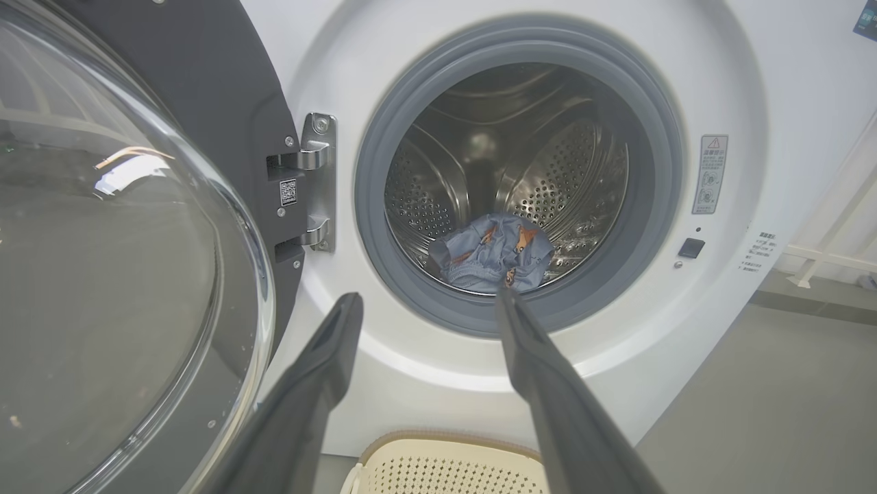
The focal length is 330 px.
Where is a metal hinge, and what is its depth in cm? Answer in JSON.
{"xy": [315, 160], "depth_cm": 28.0}
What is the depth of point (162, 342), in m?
0.20
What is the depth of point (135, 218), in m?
0.15
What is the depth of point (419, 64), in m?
0.27
